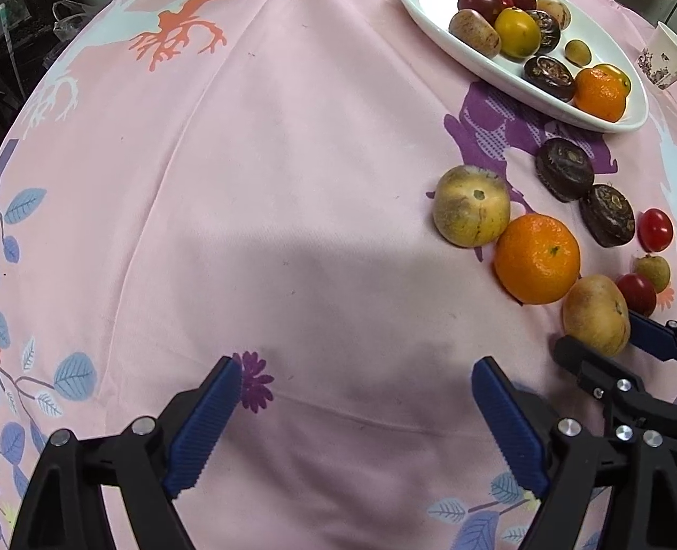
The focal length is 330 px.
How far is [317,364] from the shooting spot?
146mm

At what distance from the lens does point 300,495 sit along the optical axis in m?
0.129

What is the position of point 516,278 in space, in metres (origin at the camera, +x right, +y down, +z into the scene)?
(0.080, 0.002, 0.132)

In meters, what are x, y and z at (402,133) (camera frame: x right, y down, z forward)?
(0.036, -0.081, 0.174)

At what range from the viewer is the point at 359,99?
179 mm

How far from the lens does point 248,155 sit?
16.9cm

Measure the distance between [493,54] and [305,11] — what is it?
0.151 m

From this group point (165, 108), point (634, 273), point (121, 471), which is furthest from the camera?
point (165, 108)

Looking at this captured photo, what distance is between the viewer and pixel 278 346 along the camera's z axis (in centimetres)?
14.7

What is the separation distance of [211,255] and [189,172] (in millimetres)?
53

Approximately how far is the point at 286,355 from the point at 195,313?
4.9 cm

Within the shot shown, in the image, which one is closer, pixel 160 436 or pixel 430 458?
pixel 160 436

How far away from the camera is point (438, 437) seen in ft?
0.454

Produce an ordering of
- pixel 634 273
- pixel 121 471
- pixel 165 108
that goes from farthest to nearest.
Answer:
pixel 165 108 → pixel 634 273 → pixel 121 471

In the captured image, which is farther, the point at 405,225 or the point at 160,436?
the point at 405,225

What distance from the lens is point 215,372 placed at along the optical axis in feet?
0.335

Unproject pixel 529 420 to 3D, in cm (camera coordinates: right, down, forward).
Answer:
(5.1, 4.0, 7.2)

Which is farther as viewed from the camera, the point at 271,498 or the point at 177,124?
the point at 177,124

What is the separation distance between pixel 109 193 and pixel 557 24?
1.213 ft

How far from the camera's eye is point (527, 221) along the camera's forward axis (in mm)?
134

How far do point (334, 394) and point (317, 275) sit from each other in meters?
0.056

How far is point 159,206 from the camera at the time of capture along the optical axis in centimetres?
16.0

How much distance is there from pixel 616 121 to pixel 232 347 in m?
0.302
